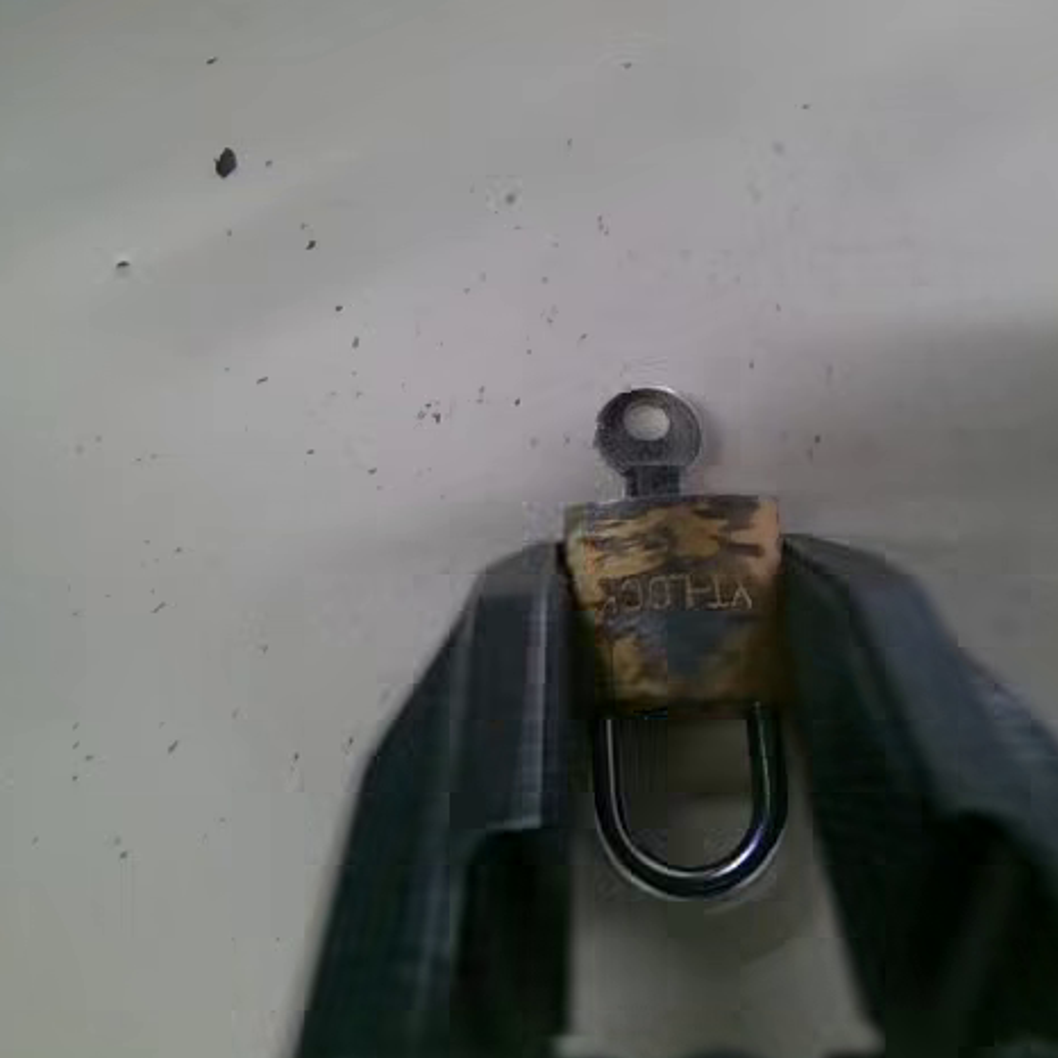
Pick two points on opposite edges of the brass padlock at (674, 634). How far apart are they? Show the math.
Physical size ≈ 5.8 cm
Opposite edges: (670, 393), (679, 895)
Size in pixels = √((679 − 670)² + (895 − 393)²) = 502 px
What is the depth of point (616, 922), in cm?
8.9
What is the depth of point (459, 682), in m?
0.074
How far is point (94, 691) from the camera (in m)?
0.106
